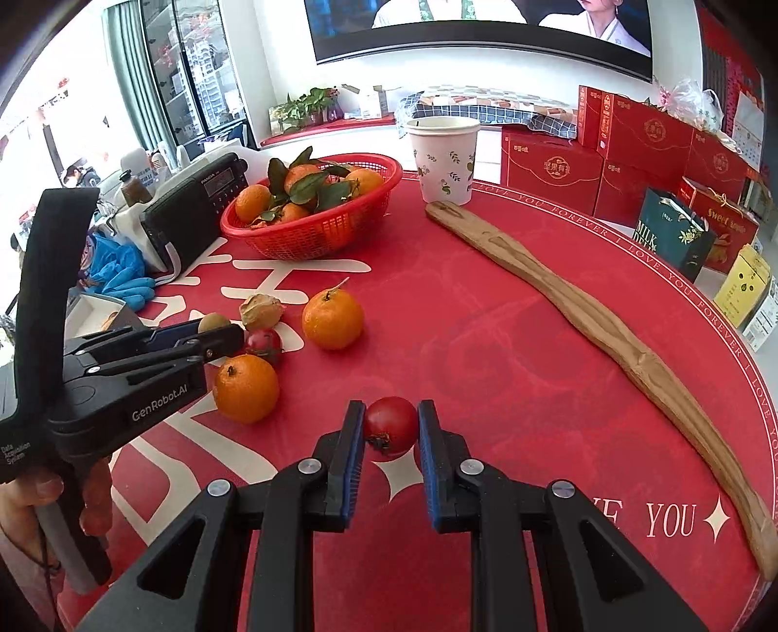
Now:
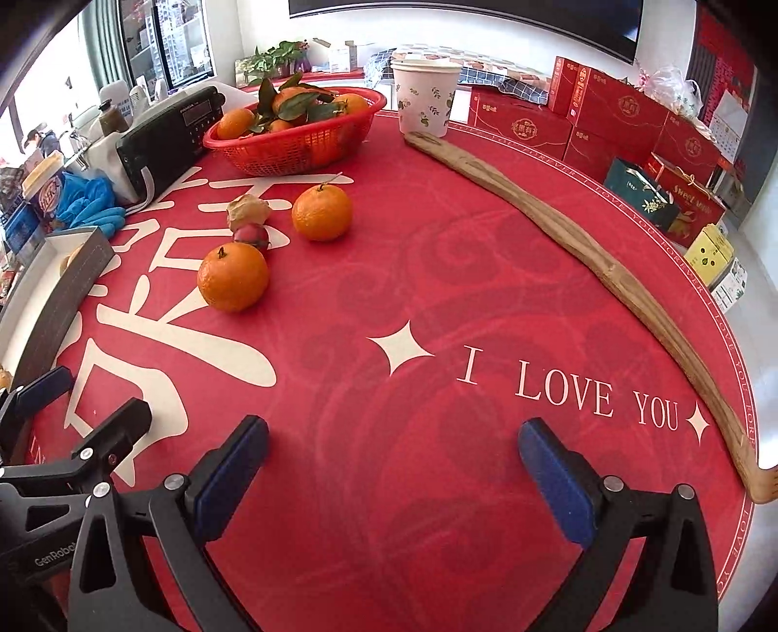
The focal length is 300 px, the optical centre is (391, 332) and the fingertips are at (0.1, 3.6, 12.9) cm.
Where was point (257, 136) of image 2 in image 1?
[268, 226]
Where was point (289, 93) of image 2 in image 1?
[298, 173]
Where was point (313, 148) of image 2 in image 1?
[327, 234]
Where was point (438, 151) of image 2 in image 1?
[459, 227]
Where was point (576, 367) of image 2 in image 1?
[584, 487]
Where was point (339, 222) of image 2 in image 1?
[347, 333]
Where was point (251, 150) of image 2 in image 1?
[264, 240]
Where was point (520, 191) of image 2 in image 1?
[545, 272]
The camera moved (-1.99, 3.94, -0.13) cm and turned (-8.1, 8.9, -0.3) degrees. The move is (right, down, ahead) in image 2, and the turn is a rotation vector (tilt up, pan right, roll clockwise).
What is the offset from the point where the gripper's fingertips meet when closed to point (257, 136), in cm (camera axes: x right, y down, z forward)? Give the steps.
Match in image 1: (268, 226)
Lens distortion: too large to triangulate
Estimated depth ≈ 16.4 cm
Right of the camera ≈ -9.5 cm
Down from the camera ≈ -13.9 cm
From the fingertips = (right, down, depth) - fingertips = (-9.5, -13.9, 16.4) - (0.1, 3.6, 12.9) = (-9.6, -17.5, 3.5) cm
Between the fingers? no
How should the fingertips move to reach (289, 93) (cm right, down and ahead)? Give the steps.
Match in image 1: (298, 173)
Lens distortion: too large to triangulate
Estimated depth ≈ 17.4 cm
Right of the camera ≈ -8.3 cm
Down from the camera ≈ -19.2 cm
From the fingertips = (right, down, depth) - fingertips = (-8.3, -19.2, 17.4) - (0.1, 3.6, 12.9) = (-8.4, -22.8, 4.5) cm
Between the fingers? no
